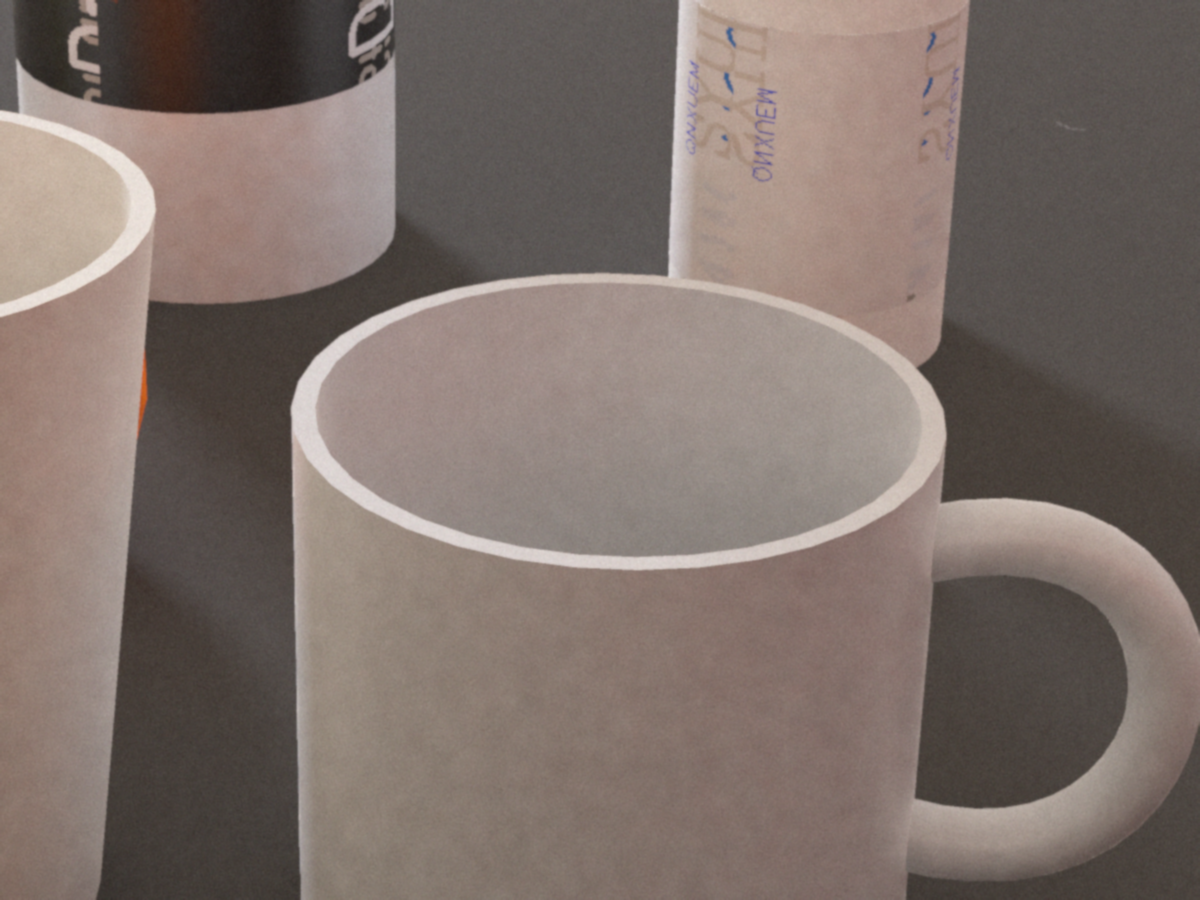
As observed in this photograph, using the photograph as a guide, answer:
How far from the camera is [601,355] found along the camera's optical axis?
452 mm

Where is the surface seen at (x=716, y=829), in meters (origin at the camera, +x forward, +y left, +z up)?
(0.395, -0.014, -0.047)

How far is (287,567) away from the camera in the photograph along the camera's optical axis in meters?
0.54

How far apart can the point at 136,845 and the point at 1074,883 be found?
0.447 feet

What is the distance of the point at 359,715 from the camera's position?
0.40 meters

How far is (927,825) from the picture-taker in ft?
1.42

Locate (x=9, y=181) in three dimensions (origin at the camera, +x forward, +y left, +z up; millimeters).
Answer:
(438, 81, 37)

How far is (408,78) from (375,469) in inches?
12.42

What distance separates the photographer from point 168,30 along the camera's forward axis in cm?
60.4

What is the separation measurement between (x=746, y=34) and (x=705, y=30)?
1.0 centimetres

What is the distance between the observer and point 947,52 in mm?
585

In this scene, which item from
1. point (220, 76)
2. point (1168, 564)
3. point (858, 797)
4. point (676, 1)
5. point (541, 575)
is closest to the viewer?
point (541, 575)

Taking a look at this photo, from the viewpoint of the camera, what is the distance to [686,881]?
1.302 ft

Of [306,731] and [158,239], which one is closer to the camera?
[306,731]

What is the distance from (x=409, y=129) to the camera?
2.344 ft

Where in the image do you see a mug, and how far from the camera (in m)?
[664,665], 0.382 m

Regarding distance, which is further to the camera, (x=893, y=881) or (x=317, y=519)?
(x=893, y=881)

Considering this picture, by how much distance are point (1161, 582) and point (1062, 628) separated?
0.382ft
